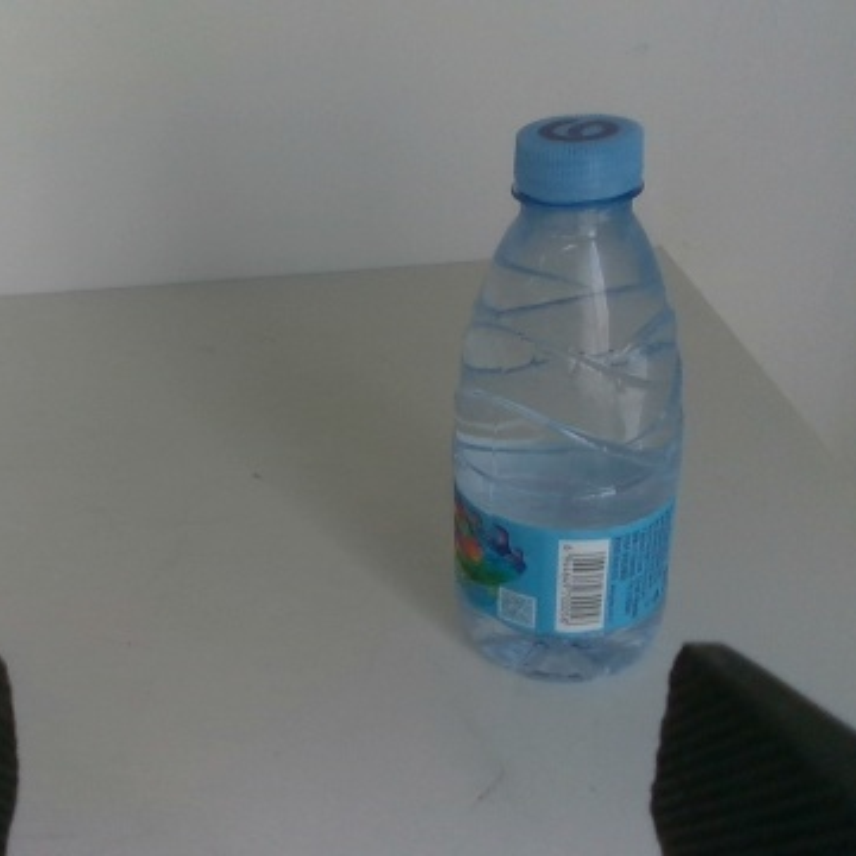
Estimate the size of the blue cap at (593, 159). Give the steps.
True span ≈ 3.0 cm
Opposite edges: (517, 159), (640, 159)
Apparent span = 640 - 517 = 123 px
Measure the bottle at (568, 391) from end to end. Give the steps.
True span ≈ 16.9 cm
Opposite edges: (568, 117), (568, 678)
Apparent span = 678 - 117 = 561 px
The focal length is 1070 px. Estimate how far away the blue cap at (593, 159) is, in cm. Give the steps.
Distance = focal length · true span / apparent span = 1070 · 3.0 / 123 = 26.1 cm
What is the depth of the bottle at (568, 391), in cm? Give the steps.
Distance = focal length · true span / apparent span = 1070 · 16.9 / 561 = 32.2 cm
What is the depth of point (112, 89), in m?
0.578
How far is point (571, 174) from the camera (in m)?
0.266
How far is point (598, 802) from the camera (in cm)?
30.5
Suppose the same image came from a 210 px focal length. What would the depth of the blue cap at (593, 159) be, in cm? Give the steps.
Distance = focal length · true span / apparent span = 210 · 3.0 / 123 = 5.1 cm
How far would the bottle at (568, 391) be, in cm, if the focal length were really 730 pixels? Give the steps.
Distance = focal length · true span / apparent span = 730 · 16.9 / 561 = 22.0 cm
